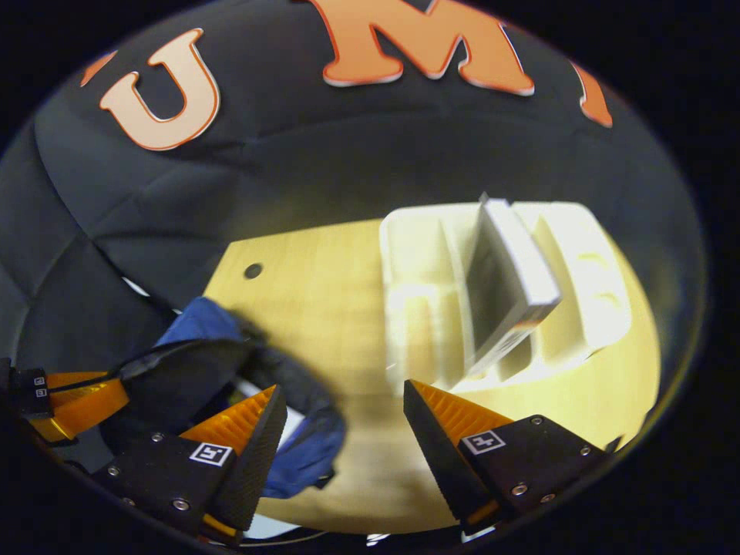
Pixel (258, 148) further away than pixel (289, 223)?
No.

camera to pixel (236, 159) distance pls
36.5 centimetres.

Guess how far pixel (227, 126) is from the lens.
28.6 centimetres.

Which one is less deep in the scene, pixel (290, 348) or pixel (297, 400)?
Pixel (297, 400).

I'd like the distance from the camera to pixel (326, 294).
47.4 centimetres.

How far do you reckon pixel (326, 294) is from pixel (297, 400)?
23.6 centimetres.

